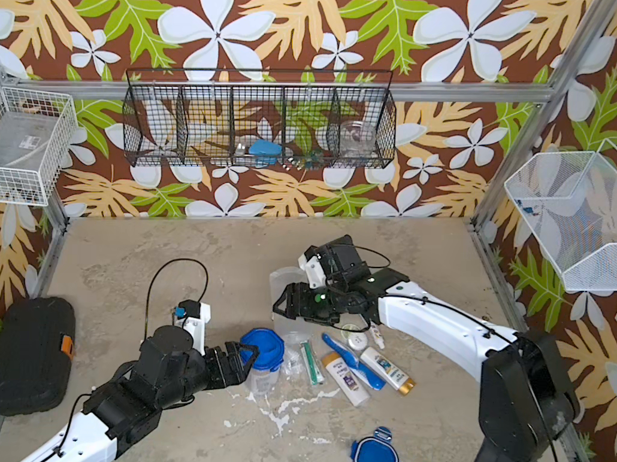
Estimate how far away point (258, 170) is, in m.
1.143
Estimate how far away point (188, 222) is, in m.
1.251
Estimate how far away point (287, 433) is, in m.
0.868
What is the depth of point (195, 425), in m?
0.878
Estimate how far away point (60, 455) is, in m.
0.499
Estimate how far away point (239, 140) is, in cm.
101.0
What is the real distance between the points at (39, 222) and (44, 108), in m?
0.343
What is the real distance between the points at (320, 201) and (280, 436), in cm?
65.2
